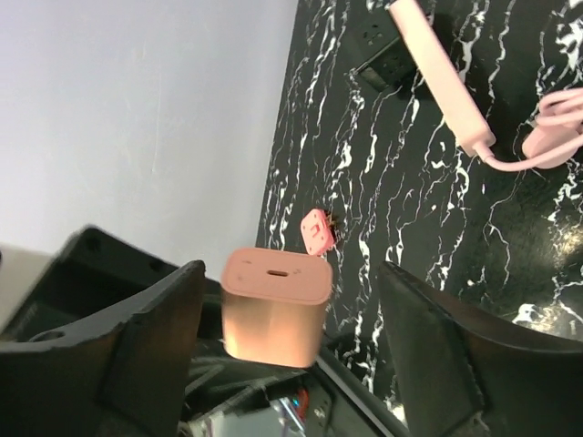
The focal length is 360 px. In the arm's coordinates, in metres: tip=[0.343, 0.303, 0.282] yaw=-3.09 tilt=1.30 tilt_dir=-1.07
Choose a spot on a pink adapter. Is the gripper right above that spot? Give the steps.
Pink adapter: at (556, 138)
Where the gripper would land: (290, 268)
Offset right in the image: about 0.017 m
Offset up in the image: about 0.104 m
Image right, in the arm's axes = (cos(yaw), sin(yaw)) = (cos(-3.09), sin(-3.09)) = (-0.999, -0.052)
Image up, in the arm's axes = (-sin(yaw), cos(yaw)) = (0.052, -0.999)
Move = offset right * image right + offset up * image up = 0.017 * (-0.999, -0.052) + 0.104 * (0.052, -0.999) = (-0.012, -0.105) m
Target = tip + move = (0.343, 0.303) + (-0.012, -0.105) = (0.331, 0.198) m
Length of the move = sqrt((-0.012)^2 + (-0.105)^2) = 0.106 m
Lined up (within 0.02 m)? 0.106 >= 0.02, so no
